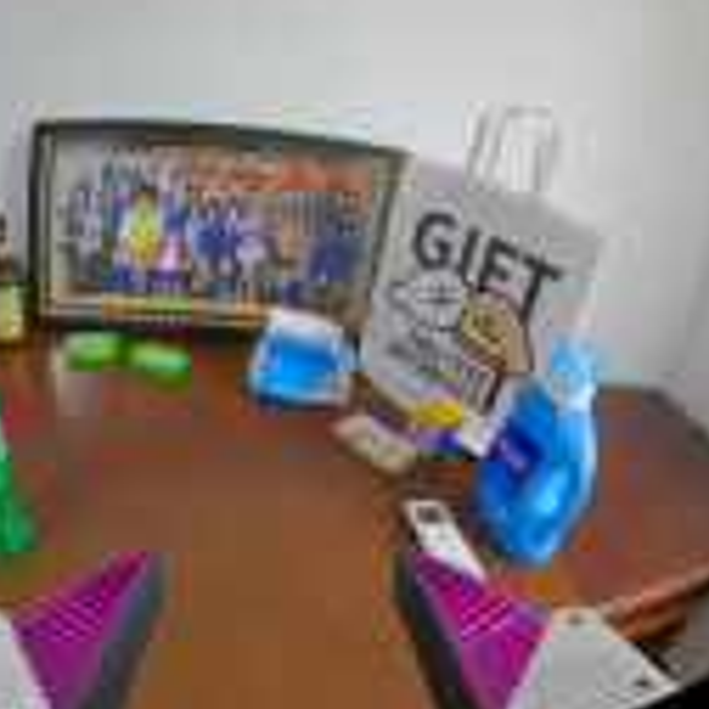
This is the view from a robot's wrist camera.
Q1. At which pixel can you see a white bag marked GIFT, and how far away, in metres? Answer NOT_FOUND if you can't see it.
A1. (475, 295), 0.63 m

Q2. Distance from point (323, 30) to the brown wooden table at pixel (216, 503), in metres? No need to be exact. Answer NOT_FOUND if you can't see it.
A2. About 0.73 m.

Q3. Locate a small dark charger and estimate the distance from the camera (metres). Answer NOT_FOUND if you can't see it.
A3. NOT_FOUND

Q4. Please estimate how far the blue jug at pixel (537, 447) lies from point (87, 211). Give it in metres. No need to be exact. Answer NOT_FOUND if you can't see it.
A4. About 0.72 m.

